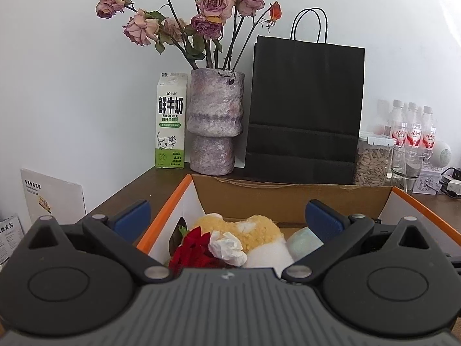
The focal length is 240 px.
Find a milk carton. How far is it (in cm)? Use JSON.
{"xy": [171, 119], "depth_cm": 56.3}
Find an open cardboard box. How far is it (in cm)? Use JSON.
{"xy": [279, 201], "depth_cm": 33.9}
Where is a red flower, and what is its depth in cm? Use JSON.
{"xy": [195, 246], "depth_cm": 18.9}
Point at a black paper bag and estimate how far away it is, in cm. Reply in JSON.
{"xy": [305, 110], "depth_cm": 50.7}
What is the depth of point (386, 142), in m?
0.485
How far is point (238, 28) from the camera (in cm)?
46.4
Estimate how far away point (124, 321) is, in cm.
3.8
